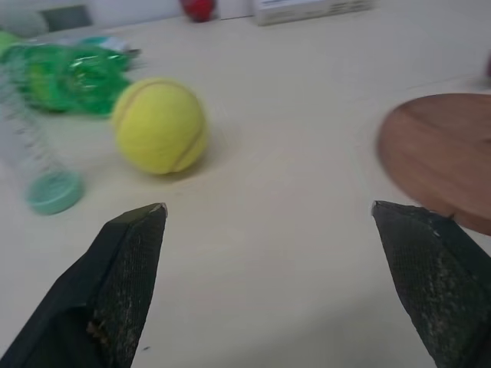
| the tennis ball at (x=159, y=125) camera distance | 0.183 meters |
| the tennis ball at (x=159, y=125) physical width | 0.058 meters |
